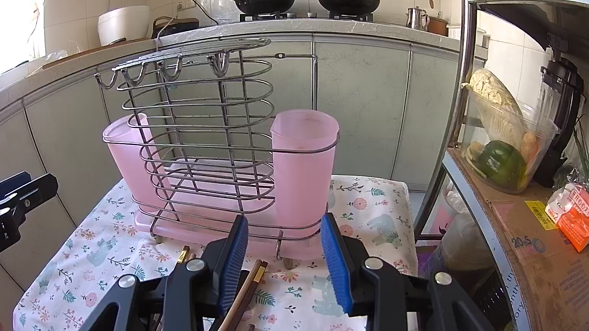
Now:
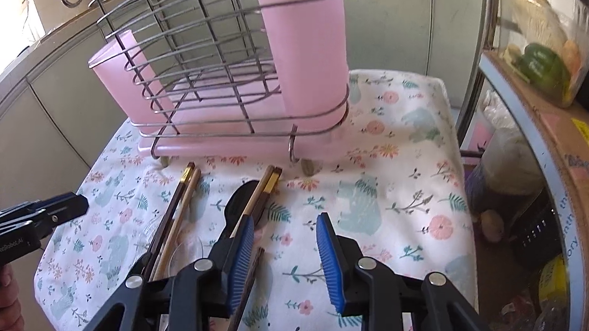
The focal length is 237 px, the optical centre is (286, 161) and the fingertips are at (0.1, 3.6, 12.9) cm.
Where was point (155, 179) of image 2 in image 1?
[151, 254]
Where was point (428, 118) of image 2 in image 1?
[390, 224]
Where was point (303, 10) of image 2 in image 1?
[307, 158]
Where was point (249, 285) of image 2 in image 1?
out of view
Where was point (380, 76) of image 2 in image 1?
[353, 183]
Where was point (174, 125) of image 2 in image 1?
[175, 211]
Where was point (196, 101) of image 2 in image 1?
[194, 190]
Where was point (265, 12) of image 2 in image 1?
[276, 154]
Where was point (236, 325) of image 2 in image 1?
out of view
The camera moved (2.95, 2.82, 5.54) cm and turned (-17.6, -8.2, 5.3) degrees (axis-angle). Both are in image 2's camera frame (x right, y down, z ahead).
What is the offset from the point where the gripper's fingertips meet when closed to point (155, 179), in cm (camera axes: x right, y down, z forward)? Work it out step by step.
In image 1: (151, 254)
Lens distortion: too large to triangulate
Estimated depth ≈ 25.9 cm
Right of the camera ≈ -16.1 cm
Down from the camera ≈ 2.1 cm
From the fingertips = (right, down, depth) - fingertips = (-16.1, 2.1, 25.9) - (0.1, 3.6, 12.9) = (-16.2, -1.5, 13.0) cm
Would closing now pinch that exact spot? no
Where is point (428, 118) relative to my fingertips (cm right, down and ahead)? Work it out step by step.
In image 1: (390, 224)
Lens distortion: too large to triangulate
Estimated depth ≈ 22.5 cm
Right of the camera ≈ 15.7 cm
Down from the camera ≈ -4.8 cm
From the fingertips = (right, down, depth) - fingertips = (15.7, -4.8, 22.5) - (0.1, 3.6, 12.9) = (15.6, -8.4, 9.6) cm
Would closing now pinch that exact spot? no
